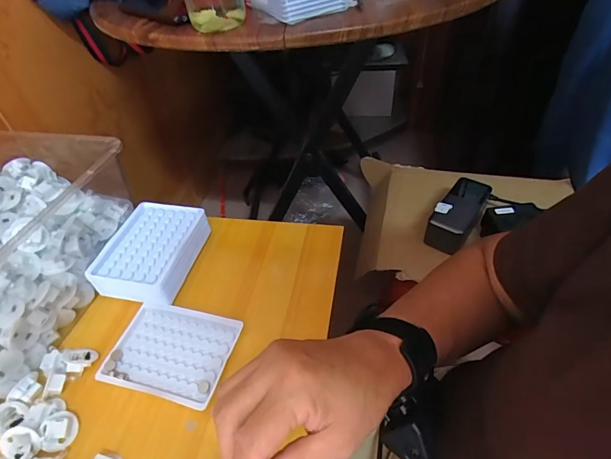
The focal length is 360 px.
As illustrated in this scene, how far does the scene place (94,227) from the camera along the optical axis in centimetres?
46.4

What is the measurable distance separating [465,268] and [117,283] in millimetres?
380

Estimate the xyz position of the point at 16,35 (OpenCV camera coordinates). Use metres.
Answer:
(-0.486, -0.326, 0.614)

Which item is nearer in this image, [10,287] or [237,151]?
[10,287]

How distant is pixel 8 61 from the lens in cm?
60.5

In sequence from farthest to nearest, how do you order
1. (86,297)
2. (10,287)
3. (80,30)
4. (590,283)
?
1. (80,30)
2. (86,297)
3. (10,287)
4. (590,283)

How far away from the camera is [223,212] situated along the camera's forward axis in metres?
1.301

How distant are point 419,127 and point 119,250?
1.412 m

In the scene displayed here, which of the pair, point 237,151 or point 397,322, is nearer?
point 397,322

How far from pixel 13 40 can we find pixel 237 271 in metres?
0.568

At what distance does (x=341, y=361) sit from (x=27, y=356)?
0.352m

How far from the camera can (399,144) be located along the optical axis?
164.4 cm

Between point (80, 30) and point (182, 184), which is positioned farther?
point (182, 184)

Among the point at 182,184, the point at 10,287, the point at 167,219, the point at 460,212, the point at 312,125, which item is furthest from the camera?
the point at 312,125

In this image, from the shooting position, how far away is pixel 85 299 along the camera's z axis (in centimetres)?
44.2

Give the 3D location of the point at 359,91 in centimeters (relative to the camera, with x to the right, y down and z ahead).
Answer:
(22.5, -57.1, 151.1)

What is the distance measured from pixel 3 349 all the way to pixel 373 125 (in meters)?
1.423

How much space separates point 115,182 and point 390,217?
16.65 inches

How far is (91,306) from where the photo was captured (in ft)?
1.468

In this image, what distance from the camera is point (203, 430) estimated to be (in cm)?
33.4

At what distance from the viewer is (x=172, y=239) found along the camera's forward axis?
1.515 feet

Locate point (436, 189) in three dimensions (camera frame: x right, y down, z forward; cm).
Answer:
(24.3, -7.4, 67.4)

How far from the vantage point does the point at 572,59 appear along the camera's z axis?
2.053ft
